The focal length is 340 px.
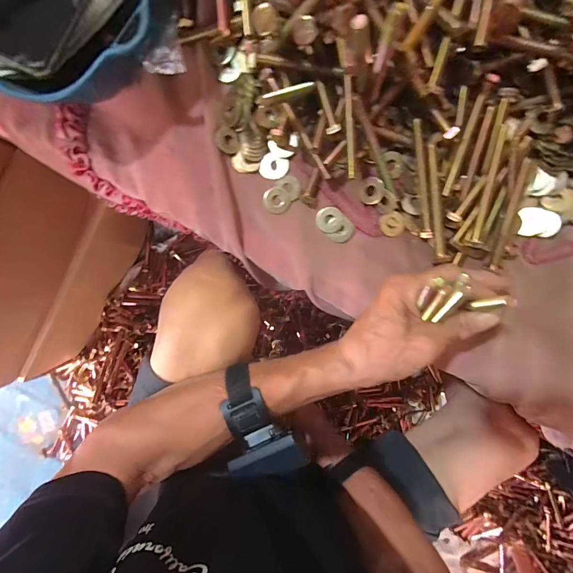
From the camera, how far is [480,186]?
0.994 ft

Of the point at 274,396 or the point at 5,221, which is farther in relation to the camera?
the point at 5,221

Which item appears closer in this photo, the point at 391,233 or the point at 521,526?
the point at 391,233

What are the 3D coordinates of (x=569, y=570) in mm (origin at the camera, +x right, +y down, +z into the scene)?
(606, 609, 720)

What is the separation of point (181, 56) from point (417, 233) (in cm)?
27.2

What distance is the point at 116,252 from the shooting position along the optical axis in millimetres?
714

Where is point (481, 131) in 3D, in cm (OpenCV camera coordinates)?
(17.2, -13.6, 29.9)

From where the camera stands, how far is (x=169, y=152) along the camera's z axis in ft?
1.04

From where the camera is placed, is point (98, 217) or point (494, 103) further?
point (98, 217)

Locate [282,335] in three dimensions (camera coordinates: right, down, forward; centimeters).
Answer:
(-0.8, 10.5, 72.2)

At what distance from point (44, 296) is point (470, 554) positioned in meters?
1.10

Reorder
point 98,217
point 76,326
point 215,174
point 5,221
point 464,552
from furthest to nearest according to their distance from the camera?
point 464,552
point 76,326
point 98,217
point 5,221
point 215,174

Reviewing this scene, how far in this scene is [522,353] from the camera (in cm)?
33.9

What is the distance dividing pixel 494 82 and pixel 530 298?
20.0 centimetres

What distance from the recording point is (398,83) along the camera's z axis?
0.28 meters

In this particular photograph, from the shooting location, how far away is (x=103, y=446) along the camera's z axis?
0.28 meters

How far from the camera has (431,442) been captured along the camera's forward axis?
0.50 meters

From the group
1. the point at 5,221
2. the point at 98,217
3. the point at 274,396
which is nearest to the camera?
the point at 274,396

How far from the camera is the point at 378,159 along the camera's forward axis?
0.983 feet

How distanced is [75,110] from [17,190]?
8.20 inches

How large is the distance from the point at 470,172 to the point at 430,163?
0.04 meters

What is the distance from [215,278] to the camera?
0.33 metres

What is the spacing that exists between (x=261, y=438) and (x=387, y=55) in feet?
1.05
